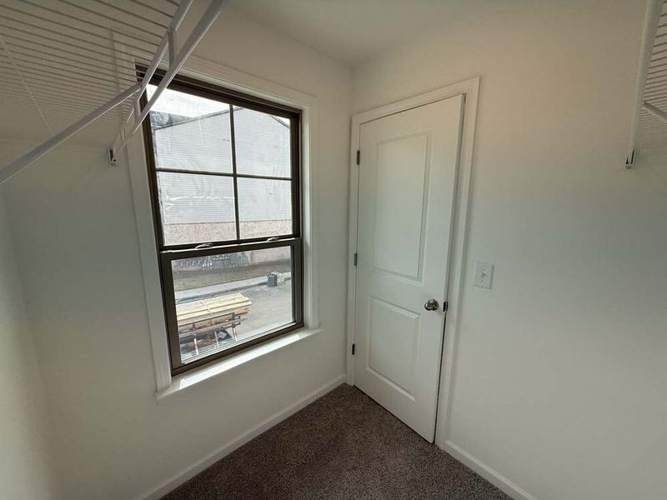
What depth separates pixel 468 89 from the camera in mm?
1308

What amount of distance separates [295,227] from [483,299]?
3.77 feet

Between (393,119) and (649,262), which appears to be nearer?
(649,262)

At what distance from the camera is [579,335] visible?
3.71 ft

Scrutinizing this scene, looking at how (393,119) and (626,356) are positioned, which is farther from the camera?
(393,119)

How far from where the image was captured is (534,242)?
120 cm

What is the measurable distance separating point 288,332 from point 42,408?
1.12 m

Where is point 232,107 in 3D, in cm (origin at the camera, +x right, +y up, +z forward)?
(-53, 74, 142)

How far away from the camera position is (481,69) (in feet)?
4.17

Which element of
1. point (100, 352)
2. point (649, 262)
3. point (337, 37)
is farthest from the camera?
point (337, 37)

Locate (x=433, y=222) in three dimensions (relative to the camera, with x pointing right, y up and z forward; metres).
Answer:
(0.55, 0.15, 1.50)

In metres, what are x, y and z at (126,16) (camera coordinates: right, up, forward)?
(-0.80, 0.90, 1.06)

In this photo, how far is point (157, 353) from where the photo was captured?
1.26 meters

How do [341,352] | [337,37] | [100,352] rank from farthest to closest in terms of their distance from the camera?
[341,352] > [337,37] > [100,352]

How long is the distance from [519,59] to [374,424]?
6.97 ft

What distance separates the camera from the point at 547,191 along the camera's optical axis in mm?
1149

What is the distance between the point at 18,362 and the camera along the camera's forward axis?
2.95ft

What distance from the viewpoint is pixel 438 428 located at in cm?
162

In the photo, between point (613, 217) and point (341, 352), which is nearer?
point (613, 217)

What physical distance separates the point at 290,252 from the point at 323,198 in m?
0.41

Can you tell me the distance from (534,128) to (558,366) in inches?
40.5

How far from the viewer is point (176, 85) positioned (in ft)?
4.09

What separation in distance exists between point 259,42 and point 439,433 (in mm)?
2368
